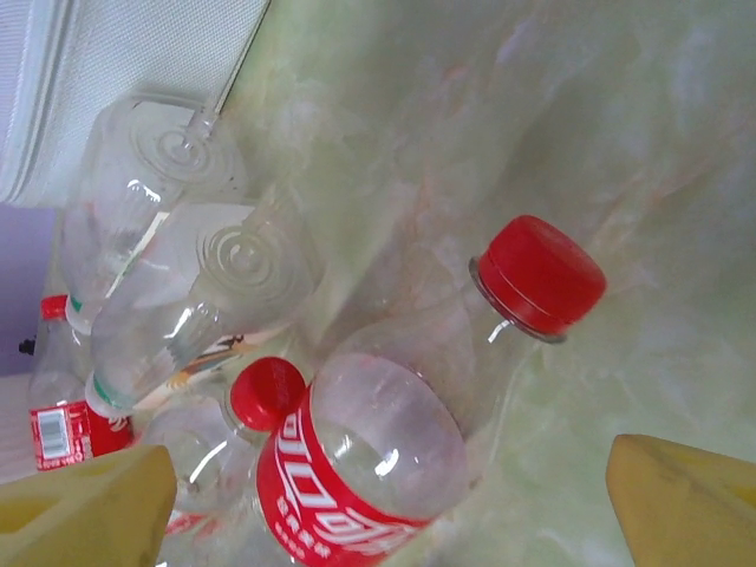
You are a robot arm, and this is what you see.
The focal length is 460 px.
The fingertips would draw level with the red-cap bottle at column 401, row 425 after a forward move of 4.1 cm.
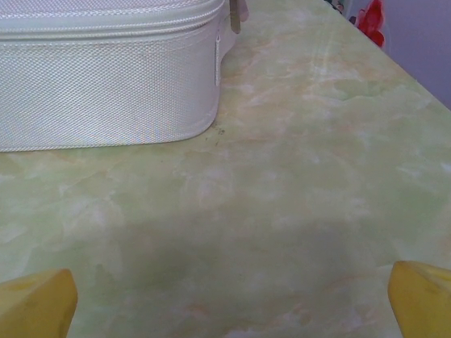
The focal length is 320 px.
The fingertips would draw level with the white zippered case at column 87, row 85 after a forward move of 11.0 cm.
